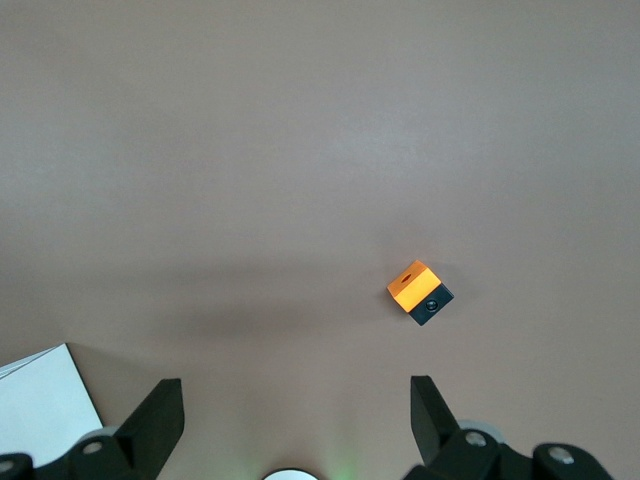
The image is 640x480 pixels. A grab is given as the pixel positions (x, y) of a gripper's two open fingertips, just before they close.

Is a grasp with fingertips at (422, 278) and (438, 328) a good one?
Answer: No

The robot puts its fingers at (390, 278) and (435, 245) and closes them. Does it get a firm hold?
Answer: No

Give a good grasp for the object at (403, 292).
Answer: [[399, 311], [441, 274]]

